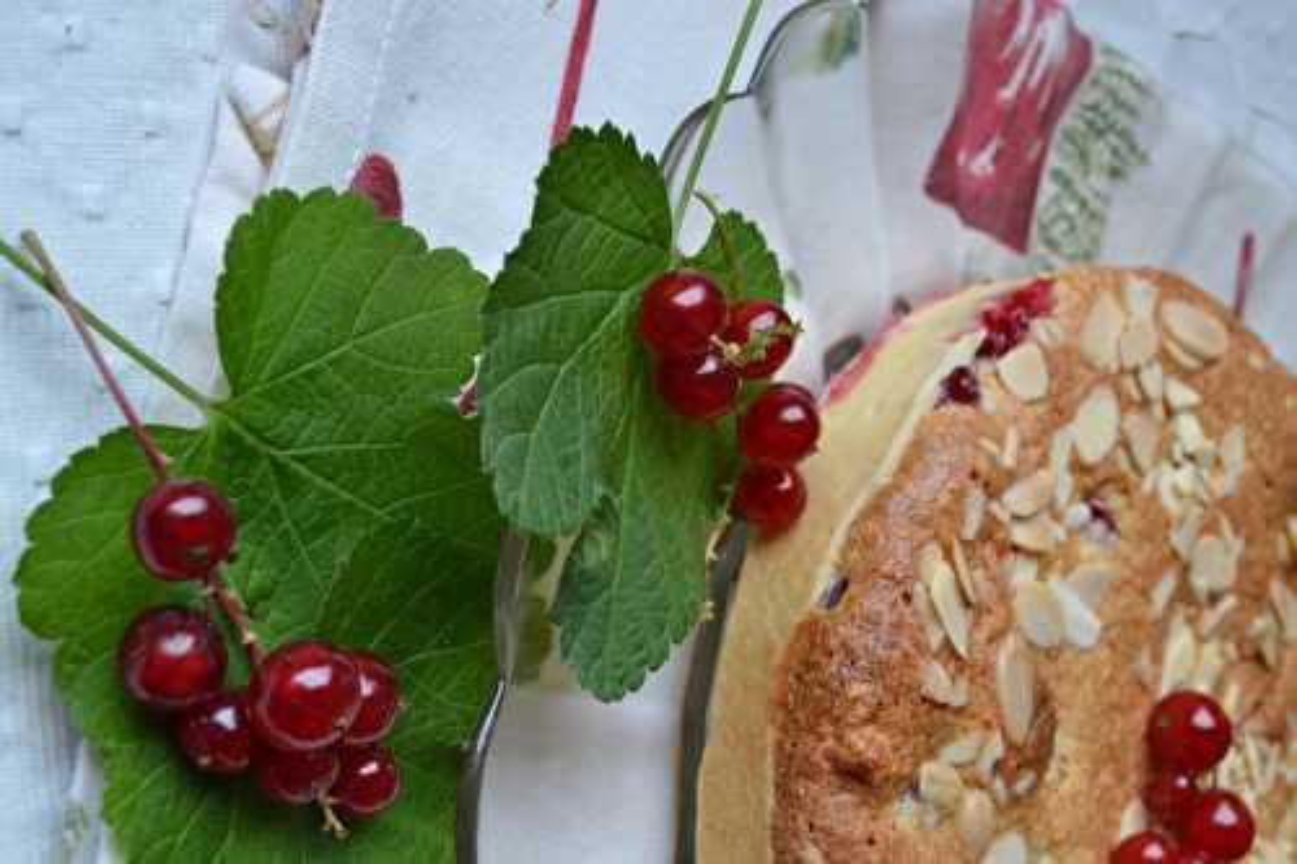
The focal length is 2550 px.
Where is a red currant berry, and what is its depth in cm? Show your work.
Pixel: (304, 696)
Endpoints: (258, 730), (351, 662)
Size in the image = sqrt((351 - 258)^2 + (730 - 662)^2) = 115 px
True size: about 1.2 cm
Distance = focal length * true size / size in the image = 2550 * 1.2 / 115 = 26.6 cm
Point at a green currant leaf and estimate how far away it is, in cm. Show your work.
Pixel: (605, 408)
Endpoints: (584, 133), (621, 694)
Size in the image = sqrt((621 - 584)^2 + (694 - 133)^2) = 562 px
True size: about 5.8 cm
Distance = focal length * true size / size in the image = 2550 * 5.8 / 562 = 26.3 cm
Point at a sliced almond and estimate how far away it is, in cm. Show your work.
Pixel: (1015, 688)
Endpoints: (1010, 636), (1020, 743)
Size in the image = sqrt((1020 - 1010)^2 + (743 - 636)^2) = 107 px
True size: about 1.2 cm
Distance = focal length * true size / size in the image = 2550 * 1.2 / 107 = 28.6 cm
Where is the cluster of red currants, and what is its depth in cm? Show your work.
Pixel: (286, 686)
Endpoints: (133, 522), (372, 813)
Size in the image = sqrt((372 - 133)^2 + (813 - 522)^2) = 377 px
True size: about 3.8 cm
Distance = focal length * true size / size in the image = 2550 * 3.8 / 377 = 25.7 cm
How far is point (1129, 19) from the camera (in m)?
0.370
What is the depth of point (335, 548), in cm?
27.5
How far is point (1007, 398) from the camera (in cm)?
29.1
